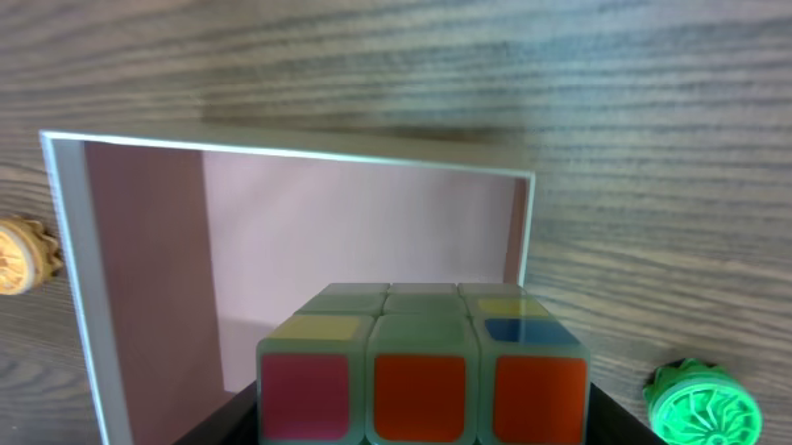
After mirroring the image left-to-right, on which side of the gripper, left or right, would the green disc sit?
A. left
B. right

A

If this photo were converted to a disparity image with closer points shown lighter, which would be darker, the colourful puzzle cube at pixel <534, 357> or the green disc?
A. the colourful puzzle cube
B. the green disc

B

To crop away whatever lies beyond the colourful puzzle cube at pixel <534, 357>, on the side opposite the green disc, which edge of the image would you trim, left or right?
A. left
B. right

A

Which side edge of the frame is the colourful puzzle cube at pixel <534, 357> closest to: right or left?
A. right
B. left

A

